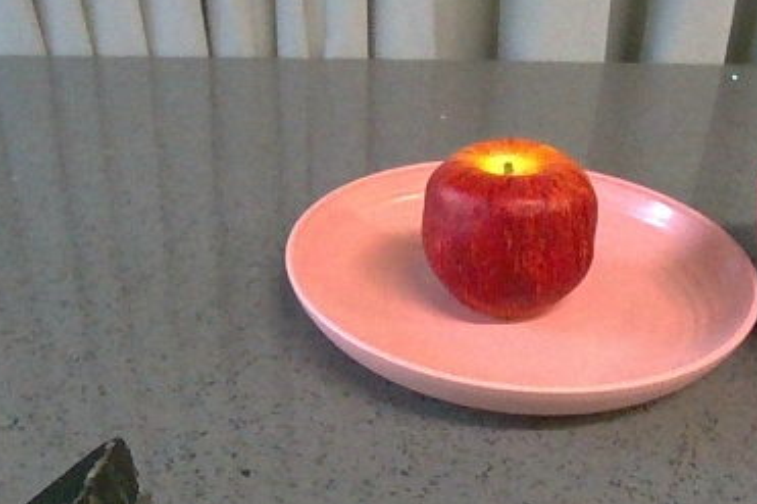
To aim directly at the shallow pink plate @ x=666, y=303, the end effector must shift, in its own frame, down.
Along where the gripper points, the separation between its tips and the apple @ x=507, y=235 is 195 mm.
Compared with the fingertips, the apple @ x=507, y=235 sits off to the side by 35 mm right.
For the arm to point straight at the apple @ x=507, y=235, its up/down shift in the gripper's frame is 69 mm down.
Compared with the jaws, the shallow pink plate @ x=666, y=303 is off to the right.
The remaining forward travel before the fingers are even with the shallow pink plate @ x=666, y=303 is 221 mm.
